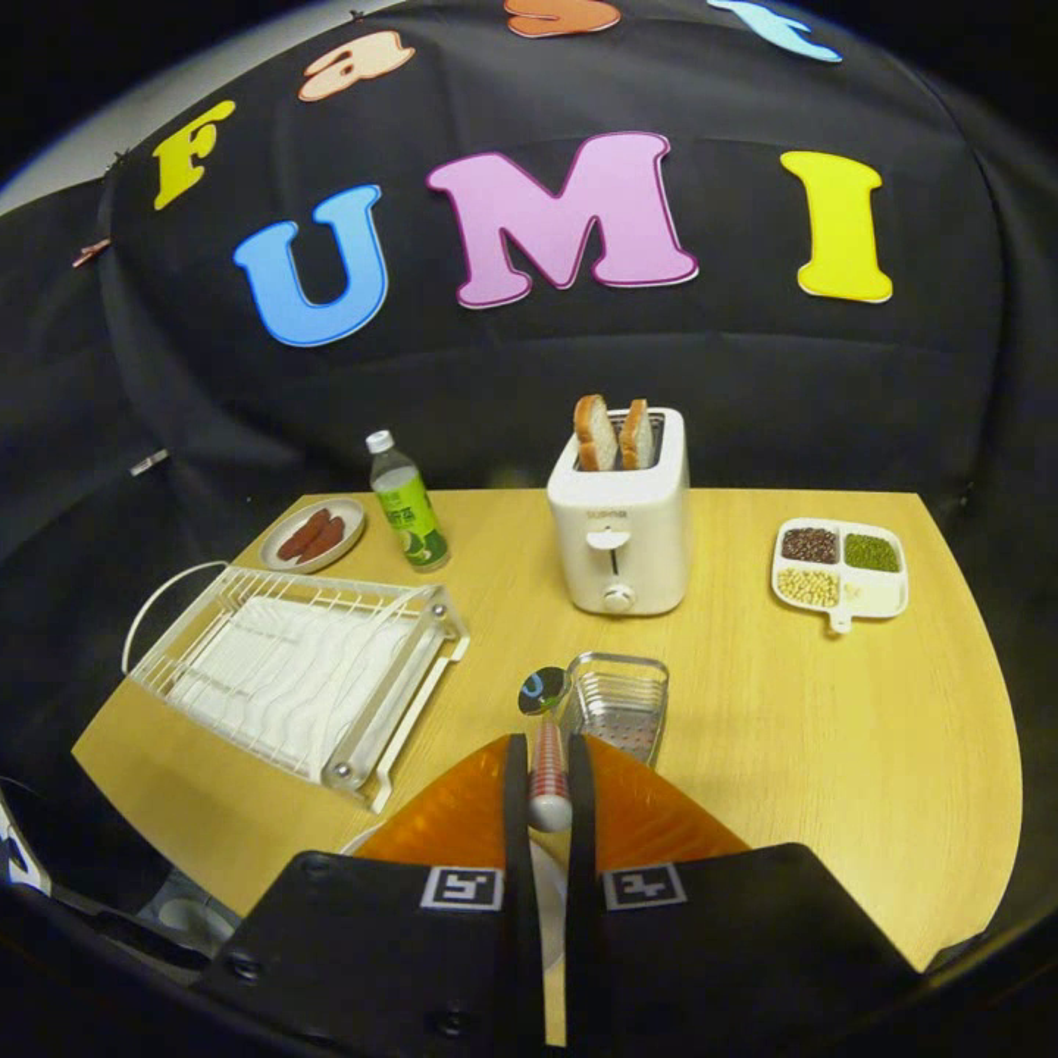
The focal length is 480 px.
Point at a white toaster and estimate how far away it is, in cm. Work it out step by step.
Position in the image: (622, 512)
Edges: (554, 515), (686, 509)
Size in pixels = sqrt((686 - 554)^2 + (515 - 509)^2) = 132 px
Actual size: about 11.8 cm
Distance from the camera = focal length * actual size / size in pixels = 480 * 11.8 / 132 = 42.9 cm
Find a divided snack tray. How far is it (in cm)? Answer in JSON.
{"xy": [870, 589], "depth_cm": 42.9}
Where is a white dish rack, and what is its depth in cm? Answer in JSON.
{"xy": [301, 659], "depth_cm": 50.9}
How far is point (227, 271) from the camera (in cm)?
60.2
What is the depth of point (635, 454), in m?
0.446
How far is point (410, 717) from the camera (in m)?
0.404
